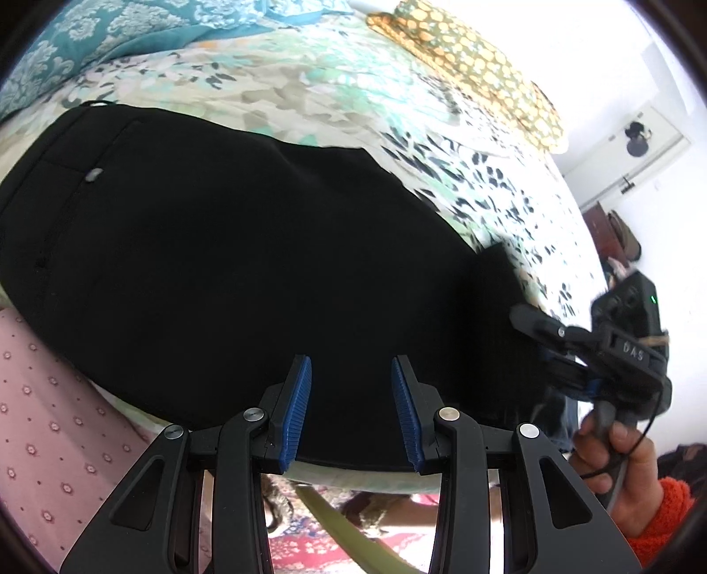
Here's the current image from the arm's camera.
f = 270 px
[request] Checking: how far is the leaf-print bedsheet near [309, 88] from my camera right now? Answer in mm. Number only.
[reply] 320
[request] Give the depth of pixel [323, 118] relative to the camera. Answer in mm. Number only.
[reply] 297
[request] What distance separates pixel [221, 140] from pixel [323, 118]? Answer in mm. Number only.
[reply] 192
